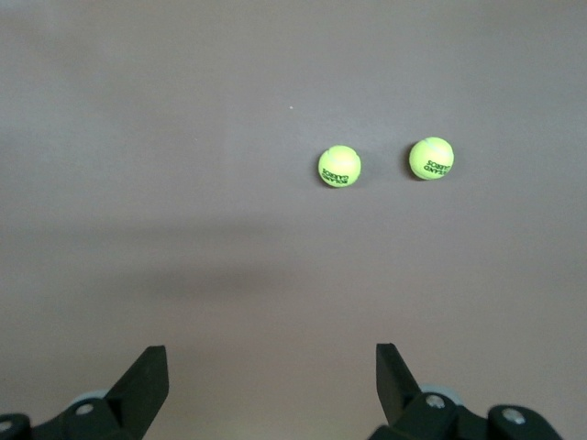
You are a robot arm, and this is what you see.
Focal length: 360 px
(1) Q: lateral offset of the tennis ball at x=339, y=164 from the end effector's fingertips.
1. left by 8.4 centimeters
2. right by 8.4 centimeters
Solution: 2. right by 8.4 centimeters
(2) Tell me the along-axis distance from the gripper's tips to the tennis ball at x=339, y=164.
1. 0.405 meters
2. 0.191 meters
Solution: 1. 0.405 meters
